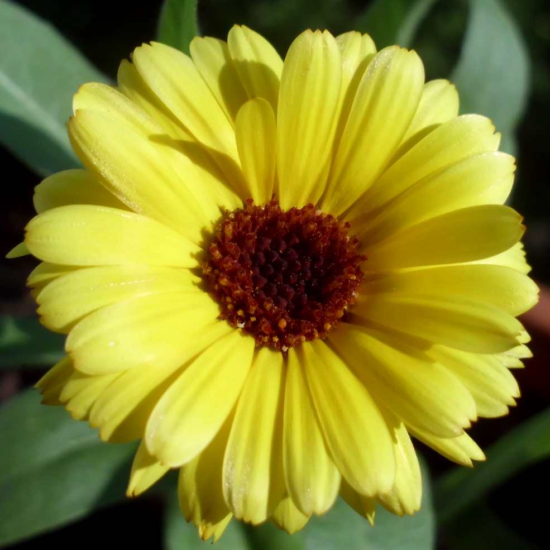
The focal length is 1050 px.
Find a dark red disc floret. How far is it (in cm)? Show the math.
Location: (283, 272)
Endpoints: (209, 257), (357, 287)
Apparent size = √((357 - 209)² + (287 - 257)²) = 151 px
Real size ≈ 1.7 cm
Distance = focal length × real size / apparent size = 1050 × 1.7 / 151 = 11.8 cm
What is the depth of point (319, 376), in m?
0.108
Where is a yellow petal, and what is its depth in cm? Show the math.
Location: (307, 115)
Endpoints: (295, 204), (317, 32)
Apparent size = √((317 - 295)² + (204 - 32)²) = 173 px
Real size ≈ 1.8 cm
Distance = focal length × real size / apparent size = 1050 × 1.8 / 173 = 10.9 cm
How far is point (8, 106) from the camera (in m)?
0.142
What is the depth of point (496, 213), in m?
0.102
